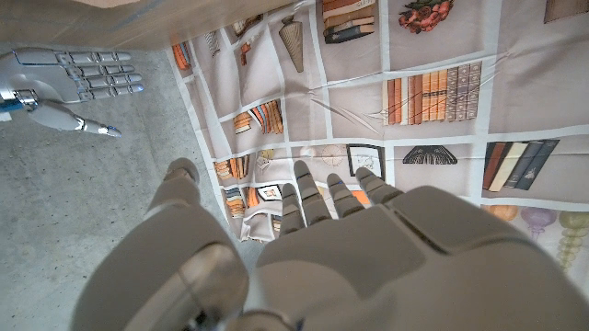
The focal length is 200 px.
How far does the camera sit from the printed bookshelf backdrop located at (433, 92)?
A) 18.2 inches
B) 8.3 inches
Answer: A) 18.2 inches
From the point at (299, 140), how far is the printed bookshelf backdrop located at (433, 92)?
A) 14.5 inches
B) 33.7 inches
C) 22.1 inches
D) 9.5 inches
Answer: A) 14.5 inches
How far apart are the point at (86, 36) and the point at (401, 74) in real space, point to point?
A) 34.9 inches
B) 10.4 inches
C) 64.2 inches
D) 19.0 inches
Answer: A) 34.9 inches
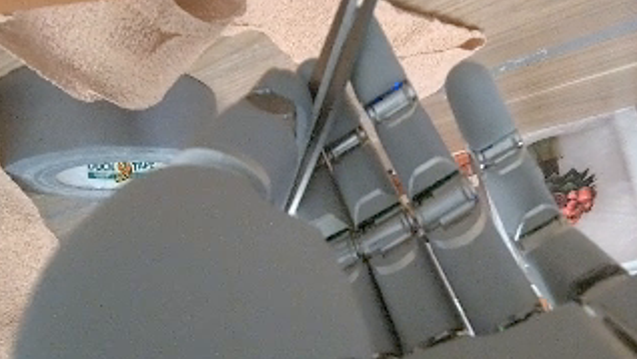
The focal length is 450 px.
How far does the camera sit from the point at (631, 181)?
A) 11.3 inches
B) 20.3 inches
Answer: B) 20.3 inches
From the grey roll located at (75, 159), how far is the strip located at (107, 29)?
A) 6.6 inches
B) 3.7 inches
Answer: B) 3.7 inches
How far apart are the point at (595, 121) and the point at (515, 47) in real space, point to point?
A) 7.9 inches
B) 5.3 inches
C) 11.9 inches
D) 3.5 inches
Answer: C) 11.9 inches
